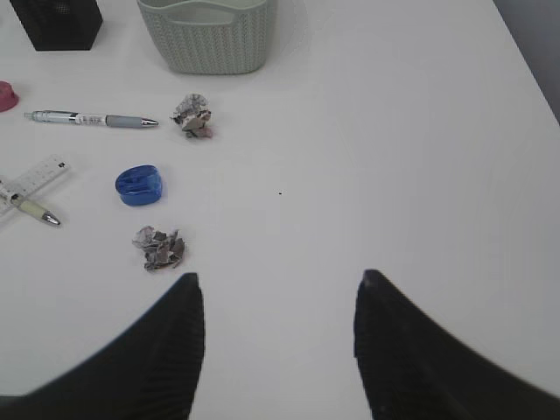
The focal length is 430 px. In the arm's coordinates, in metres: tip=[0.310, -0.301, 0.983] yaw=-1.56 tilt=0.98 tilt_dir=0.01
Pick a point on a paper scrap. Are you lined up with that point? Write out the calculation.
Paper scrap: at (164, 249)
Where the gripper would land if lowered vertically: (272, 394)
Offset right in the image ≈ -0.091 m
Offset up in the image ≈ 0.110 m
Image right, in the arm's axes = (cos(yaw), sin(yaw)) = (cos(-1.56), sin(-1.56)) = (0.011, -1.000)
Image up, in the arm's axes = (-sin(yaw), cos(yaw)) = (1.000, 0.011)
Move = offset right × image right + offset up × image up = -0.091 × (0.011, -1.000) + 0.110 × (1.000, 0.011) = (0.109, 0.092) m
Target = tip + move = (0.310, -0.301) + (0.109, 0.092) = (0.419, -0.209) m
Distance to move = √(0.109² + 0.092²) = 0.143 m
Lined up (within 0.02 m)? 0.143 ≥ 0.02, so no
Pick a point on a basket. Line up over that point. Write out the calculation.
Basket: at (203, 37)
Where the gripper would land if lowered vertically: (272, 394)
Offset right in the image ≈ -0.074 m
Offset up in the image ≈ 0.353 m
Image right, in the arm's axes = (cos(yaw), sin(yaw)) = (cos(-1.56), sin(-1.56)) = (0.011, -1.000)
Image up, in the arm's axes = (-sin(yaw), cos(yaw)) = (1.000, 0.011)
Move = offset right × image right + offset up × image up = -0.074 × (0.011, -1.000) + 0.353 × (1.000, 0.011) = (0.352, 0.078) m
Target = tip + move = (0.310, -0.301) + (0.352, 0.078) = (0.662, -0.223) m
Distance to move = √(0.352² + 0.078²) = 0.361 m
Lined up before the move (within 0.02 m)? 0.361 ≥ 0.02, so no
